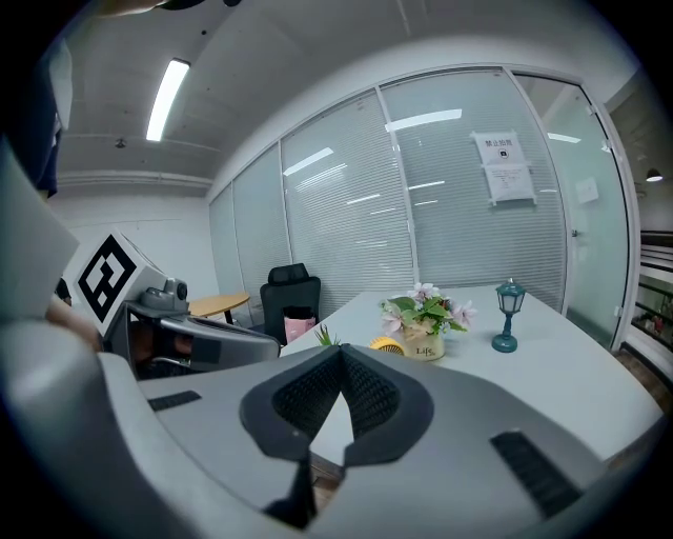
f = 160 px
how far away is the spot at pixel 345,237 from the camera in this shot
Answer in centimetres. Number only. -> 119.5
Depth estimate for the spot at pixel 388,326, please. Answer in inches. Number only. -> 15.1
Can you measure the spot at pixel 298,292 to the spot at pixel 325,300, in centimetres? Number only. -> 25.6
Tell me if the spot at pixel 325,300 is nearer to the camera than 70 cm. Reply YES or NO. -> NO
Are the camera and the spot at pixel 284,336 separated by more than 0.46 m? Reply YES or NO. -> YES
